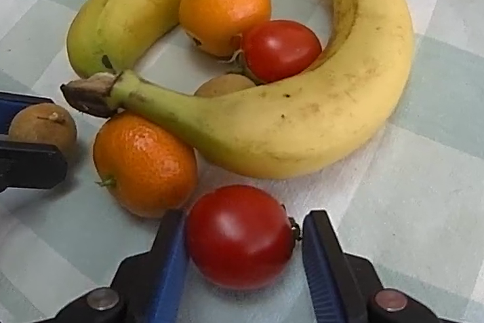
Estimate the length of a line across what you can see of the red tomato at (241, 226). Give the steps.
Real size ≈ 2.9 cm
Edges: (241, 184), (241, 290)
Apparent size = 290 − 184 = 106 px
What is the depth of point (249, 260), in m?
0.10
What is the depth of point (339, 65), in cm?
12.6
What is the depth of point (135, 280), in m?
0.08
